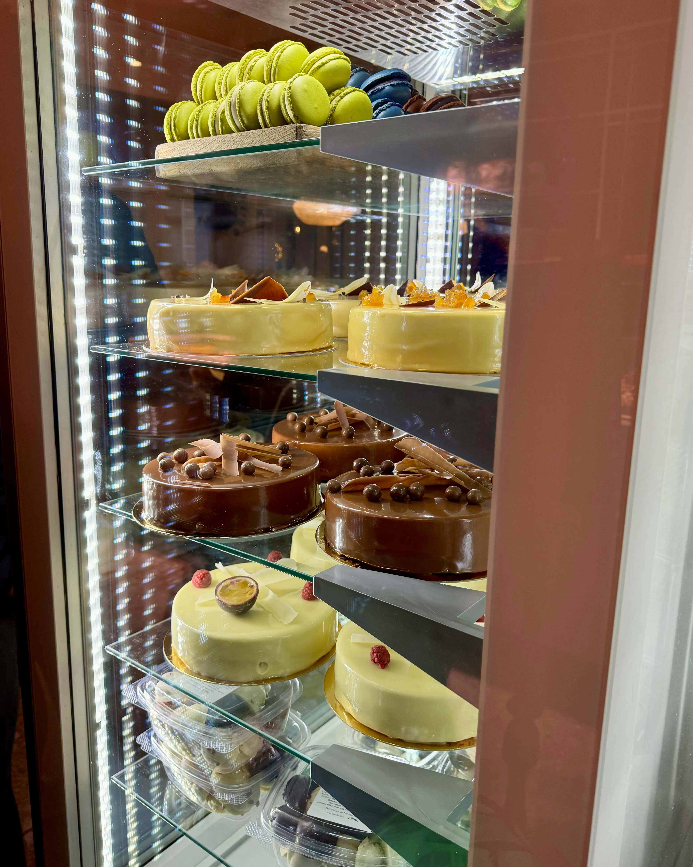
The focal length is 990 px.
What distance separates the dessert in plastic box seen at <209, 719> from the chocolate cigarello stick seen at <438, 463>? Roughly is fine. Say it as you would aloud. Four hundred forty-three millimetres
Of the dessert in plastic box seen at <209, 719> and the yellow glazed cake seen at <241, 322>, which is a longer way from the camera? The dessert in plastic box
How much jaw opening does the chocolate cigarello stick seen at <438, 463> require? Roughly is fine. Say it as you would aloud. Fourteen millimetres
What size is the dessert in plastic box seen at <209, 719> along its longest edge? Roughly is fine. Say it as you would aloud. One hundred eighty-four millimetres
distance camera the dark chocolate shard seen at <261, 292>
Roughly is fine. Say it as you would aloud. One thousand nine millimetres
